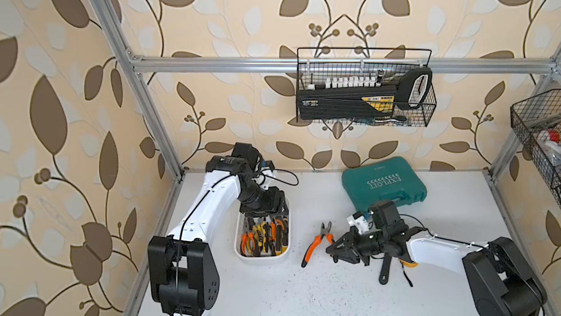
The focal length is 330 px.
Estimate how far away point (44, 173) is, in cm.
67.4
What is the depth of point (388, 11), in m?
0.84
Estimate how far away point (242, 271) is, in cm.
98.0
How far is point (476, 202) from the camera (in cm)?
115.5
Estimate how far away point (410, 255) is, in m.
0.72
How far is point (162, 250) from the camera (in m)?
0.51
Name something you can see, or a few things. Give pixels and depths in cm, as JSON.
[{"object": "green plastic tool case", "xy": [391, 182], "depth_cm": 113.3}, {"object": "black yellow tool case", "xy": [315, 103], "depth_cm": 84.6}]
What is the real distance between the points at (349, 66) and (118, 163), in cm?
69.1
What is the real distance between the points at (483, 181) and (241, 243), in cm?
88.2
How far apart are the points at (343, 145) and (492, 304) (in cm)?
77.8
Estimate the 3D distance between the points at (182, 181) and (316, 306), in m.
0.69
